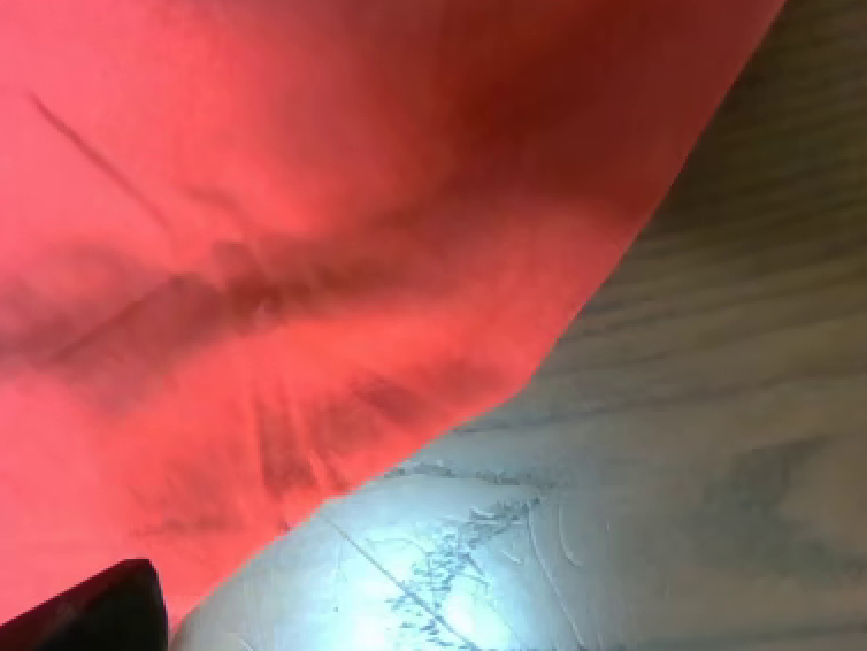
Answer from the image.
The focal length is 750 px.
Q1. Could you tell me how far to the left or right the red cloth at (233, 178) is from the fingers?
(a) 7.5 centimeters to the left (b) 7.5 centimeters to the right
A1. (a) 7.5 centimeters to the left

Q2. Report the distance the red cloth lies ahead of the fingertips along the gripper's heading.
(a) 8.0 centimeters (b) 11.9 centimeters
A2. (b) 11.9 centimeters

